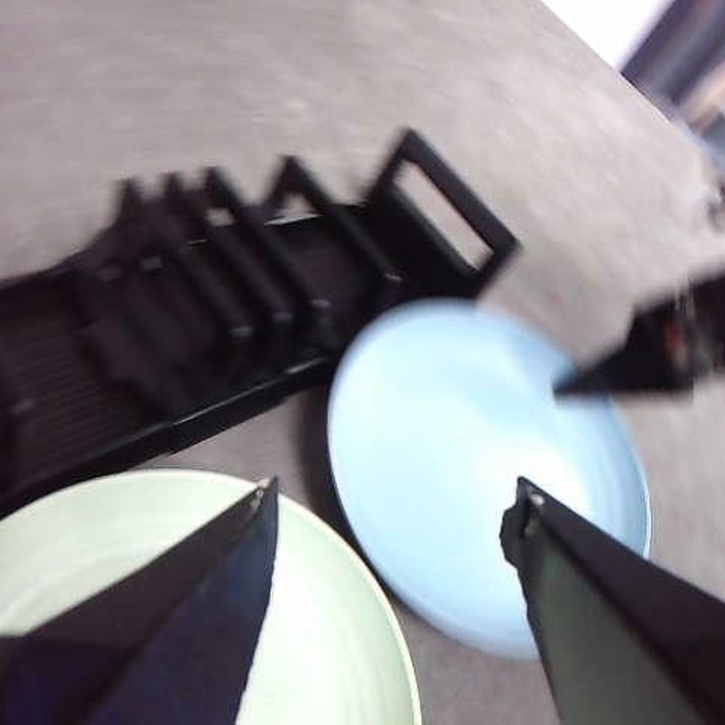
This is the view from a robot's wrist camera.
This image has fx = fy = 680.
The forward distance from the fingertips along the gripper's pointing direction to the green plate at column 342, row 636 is 14 centimeters.
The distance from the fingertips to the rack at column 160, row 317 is 27 centimeters.
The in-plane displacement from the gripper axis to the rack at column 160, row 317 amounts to 13 centimeters left and 3 centimeters down.
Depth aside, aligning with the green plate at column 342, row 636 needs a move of 3 centimeters left and 16 centimeters down.
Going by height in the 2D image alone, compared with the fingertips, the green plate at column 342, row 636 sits lower.
